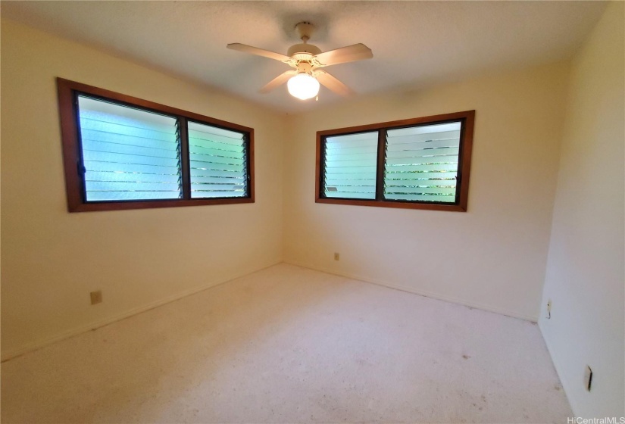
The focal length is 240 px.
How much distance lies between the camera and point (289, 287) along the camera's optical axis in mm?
3027

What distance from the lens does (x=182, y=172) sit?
8.74 feet

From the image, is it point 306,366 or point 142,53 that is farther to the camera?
point 142,53

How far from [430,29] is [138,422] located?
3.01 metres

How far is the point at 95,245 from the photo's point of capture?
2084 millimetres

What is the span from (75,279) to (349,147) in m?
3.19

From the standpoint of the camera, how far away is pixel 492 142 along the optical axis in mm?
2389

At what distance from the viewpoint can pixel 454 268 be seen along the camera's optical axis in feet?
8.78

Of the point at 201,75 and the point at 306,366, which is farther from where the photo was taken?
the point at 201,75

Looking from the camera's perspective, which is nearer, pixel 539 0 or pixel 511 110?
pixel 539 0

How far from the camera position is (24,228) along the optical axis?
5.79 feet

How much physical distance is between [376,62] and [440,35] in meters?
0.54

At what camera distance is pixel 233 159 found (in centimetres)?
324

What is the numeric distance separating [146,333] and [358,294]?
2.12 m

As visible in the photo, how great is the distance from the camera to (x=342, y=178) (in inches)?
136

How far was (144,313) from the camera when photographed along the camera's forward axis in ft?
7.75

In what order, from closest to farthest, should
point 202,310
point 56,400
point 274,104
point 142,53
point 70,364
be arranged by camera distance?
point 56,400 → point 70,364 → point 142,53 → point 202,310 → point 274,104

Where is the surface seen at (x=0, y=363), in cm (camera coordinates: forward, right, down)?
(166, -216, 105)

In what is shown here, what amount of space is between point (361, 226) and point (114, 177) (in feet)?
8.99

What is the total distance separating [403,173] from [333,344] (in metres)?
2.07

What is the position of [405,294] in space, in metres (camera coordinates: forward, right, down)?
(2.90, 1.13, 0.99)

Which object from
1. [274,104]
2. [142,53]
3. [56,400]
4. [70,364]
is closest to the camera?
[56,400]

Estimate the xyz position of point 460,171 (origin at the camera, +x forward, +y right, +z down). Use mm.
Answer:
(2572, 1584, -435)
